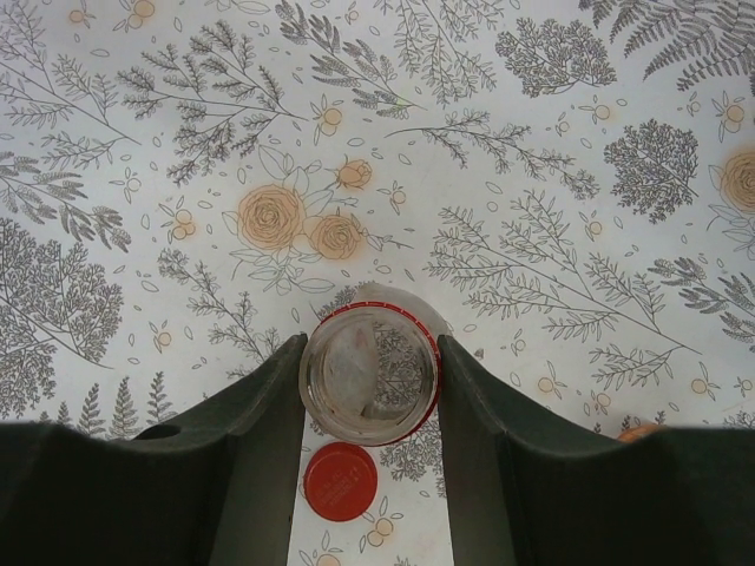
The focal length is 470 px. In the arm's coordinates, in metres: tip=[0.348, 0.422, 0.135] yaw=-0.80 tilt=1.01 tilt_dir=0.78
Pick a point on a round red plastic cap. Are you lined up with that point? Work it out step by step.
Round red plastic cap: at (342, 474)
Where the gripper would land, going straight down: (373, 347)
Gap right in the picture ≈ -0.019 m
Gap up in the picture ≈ -0.067 m
Picture right, in the arm's axes = (cos(yaw), sin(yaw)) = (cos(-0.80), sin(-0.80)) = (0.697, -0.717)
Picture up, in the arm's axes = (-sin(yaw), cos(yaw)) = (0.717, 0.697)
Move = gap right * picture right + gap up * picture up = -0.019 * (0.697, -0.717) + (-0.067) * (0.717, 0.697) = (-0.061, -0.033) m
Goal = tip + move = (0.348, 0.422) + (-0.061, -0.033) = (0.287, 0.389) m
Length of the move = sqrt((-0.061)^2 + (-0.033)^2) = 0.069 m
Lined up (within 0.02 m)? 0.069 >= 0.02, so no
